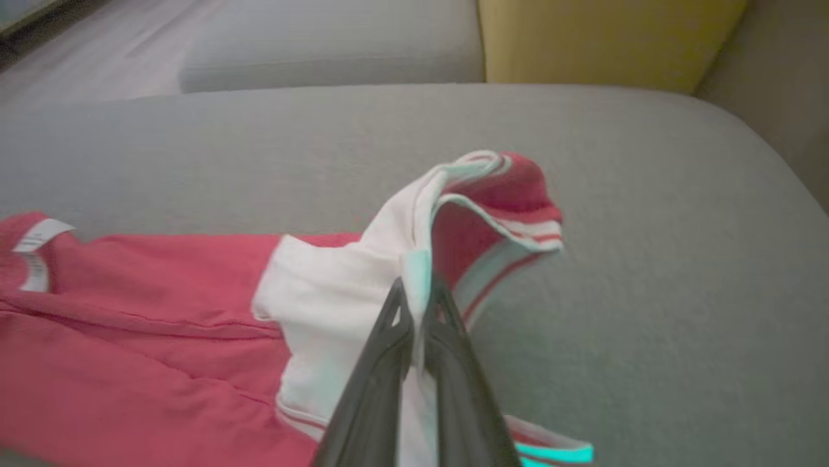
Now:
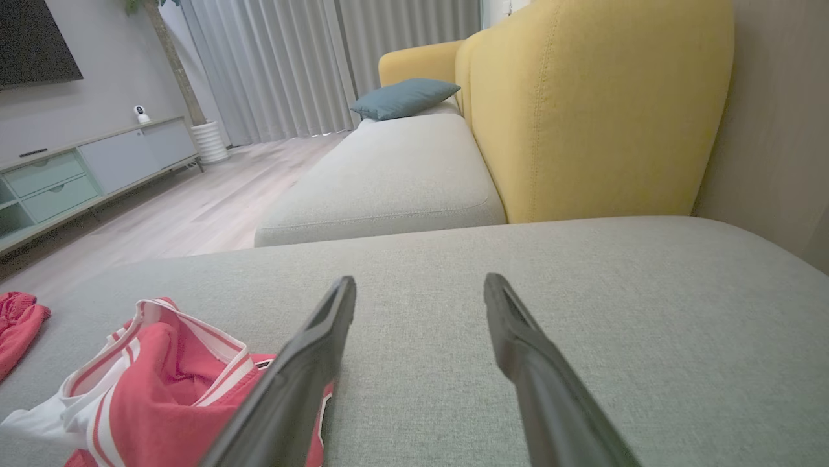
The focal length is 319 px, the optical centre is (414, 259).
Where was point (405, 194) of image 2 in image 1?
[361, 30]
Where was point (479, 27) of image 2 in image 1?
out of view
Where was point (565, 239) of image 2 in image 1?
[533, 110]
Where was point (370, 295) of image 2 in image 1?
[285, 166]
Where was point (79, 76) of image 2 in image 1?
out of view
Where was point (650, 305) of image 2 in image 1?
[599, 204]
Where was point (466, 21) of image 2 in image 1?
out of view
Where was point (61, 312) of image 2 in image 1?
out of view
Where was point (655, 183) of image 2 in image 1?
[664, 47]
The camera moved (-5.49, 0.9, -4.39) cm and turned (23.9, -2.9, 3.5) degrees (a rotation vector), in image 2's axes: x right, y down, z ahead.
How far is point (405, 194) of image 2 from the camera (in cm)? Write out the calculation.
Match in image 1: (361, 30)
Lens distortion: small
Corrected for the turn = (361, 30) rotated by (-23.9, 2.9, -3.5) degrees = (377, 196)
Parallax in x = 377 - 405 = -28 px
Pixels from centre = 377 - 414 = -37 px
Depth = (focal length * move right - pixels from centre * move ahead) / parallax = (319 * (-5.49) - (-37) * (-4.39)) / (-28) = (-1751.31 - 162.43) / (-28) = -1913.74 / (-28) = 68.3 cm
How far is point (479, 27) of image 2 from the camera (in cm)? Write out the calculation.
Match in image 1: out of view, so can't triangulate
Depth by eye ≈ 307.2 cm
